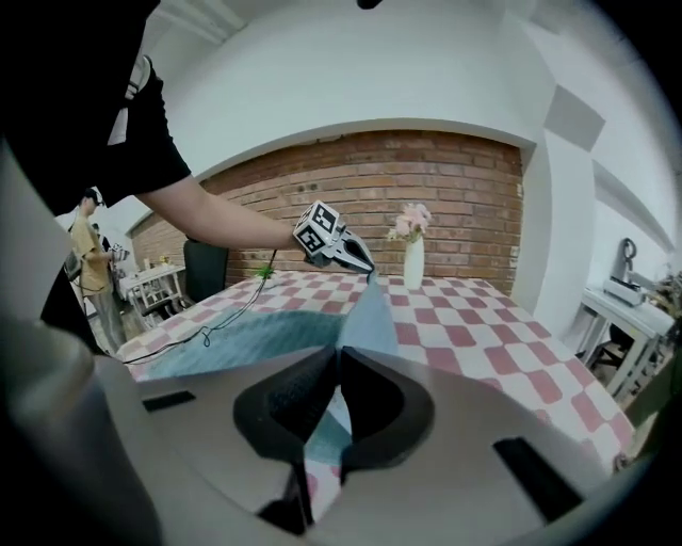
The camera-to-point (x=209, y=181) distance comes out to 0.901 metres.
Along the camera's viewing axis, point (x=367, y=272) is 0.375 metres out.
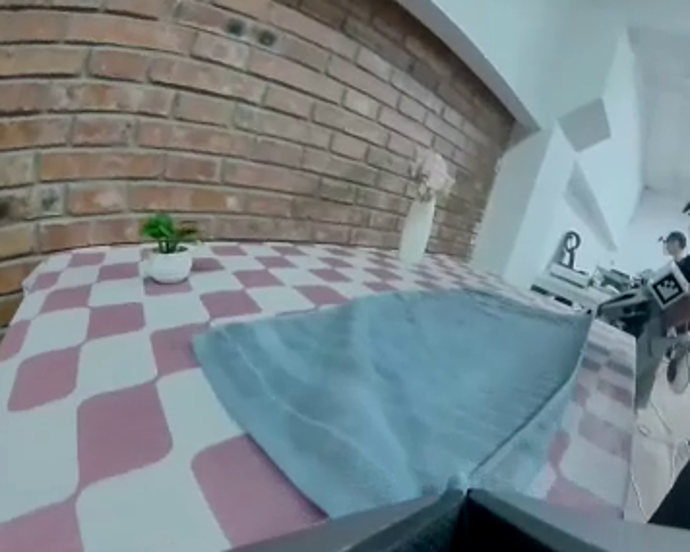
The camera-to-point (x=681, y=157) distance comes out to 2.329 metres.
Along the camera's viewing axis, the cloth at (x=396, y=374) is 0.269 metres out.
